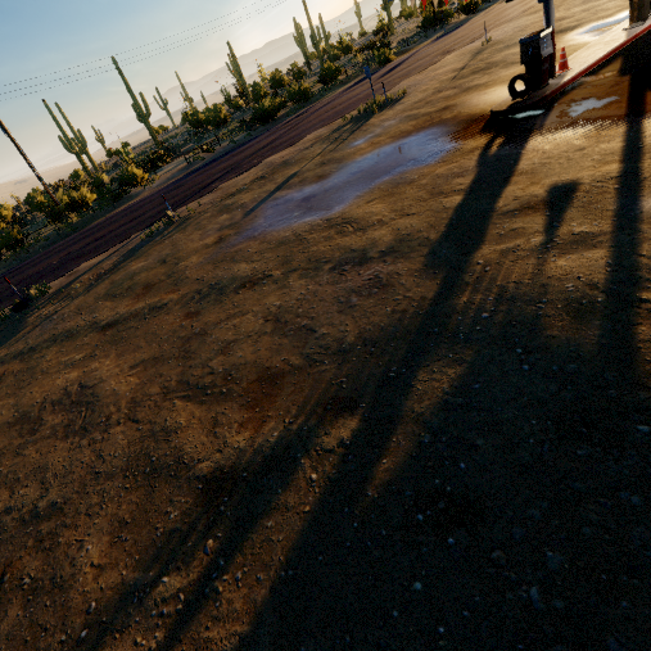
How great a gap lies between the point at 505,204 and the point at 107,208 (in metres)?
25.1

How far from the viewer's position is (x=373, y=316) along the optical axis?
6.87m

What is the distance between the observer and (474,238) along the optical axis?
775 centimetres

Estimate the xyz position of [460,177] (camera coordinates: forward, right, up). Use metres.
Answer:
(10.22, 3.23, 3.61)

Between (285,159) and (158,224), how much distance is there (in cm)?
634

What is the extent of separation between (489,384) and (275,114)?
3054 centimetres

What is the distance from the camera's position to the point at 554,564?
3440mm

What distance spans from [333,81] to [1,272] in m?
29.3

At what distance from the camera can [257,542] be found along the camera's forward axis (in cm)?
440

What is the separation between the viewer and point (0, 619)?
15.2ft

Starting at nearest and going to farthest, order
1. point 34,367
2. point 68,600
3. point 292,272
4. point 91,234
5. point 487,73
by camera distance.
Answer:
point 68,600 < point 292,272 < point 34,367 < point 487,73 < point 91,234

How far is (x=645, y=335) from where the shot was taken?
486 cm

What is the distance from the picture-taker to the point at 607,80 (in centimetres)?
1232

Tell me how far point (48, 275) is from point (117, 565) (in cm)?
1612

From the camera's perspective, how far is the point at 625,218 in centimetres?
670

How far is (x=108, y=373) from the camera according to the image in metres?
8.41

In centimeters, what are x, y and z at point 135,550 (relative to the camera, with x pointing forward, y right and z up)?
(481, -229, -269)

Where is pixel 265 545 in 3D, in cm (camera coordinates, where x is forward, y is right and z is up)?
(435, -65, -232)

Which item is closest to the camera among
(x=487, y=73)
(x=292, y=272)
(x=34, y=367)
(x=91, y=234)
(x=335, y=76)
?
(x=292, y=272)

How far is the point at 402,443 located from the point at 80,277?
14.7m

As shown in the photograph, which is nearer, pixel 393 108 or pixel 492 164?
pixel 492 164

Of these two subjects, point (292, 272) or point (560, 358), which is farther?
point (292, 272)

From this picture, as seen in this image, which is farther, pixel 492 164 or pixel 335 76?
pixel 335 76
